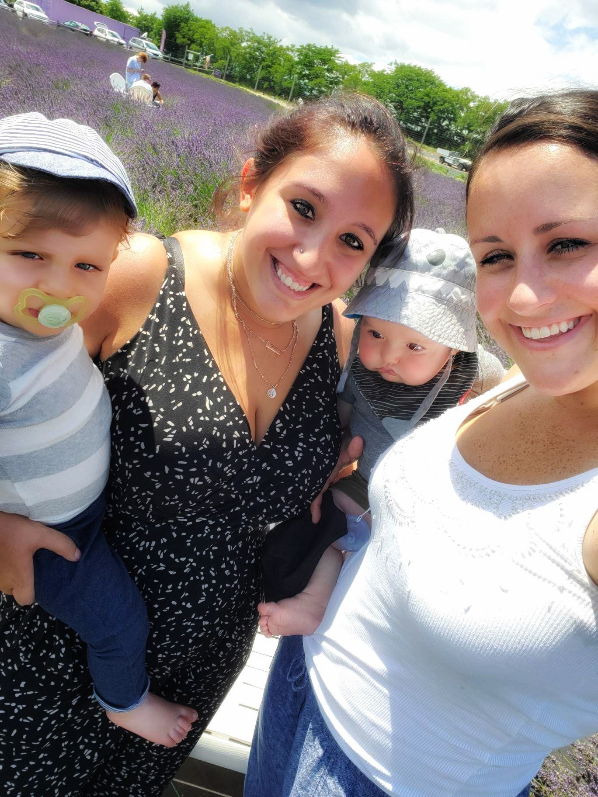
Determine the length of the yellow pacifier @ (50, 308). Give it in m. about 0.061 metres
Give the depth of the baby @ (383, 407) relative to the camera. Give it in m. about 0.881 metres
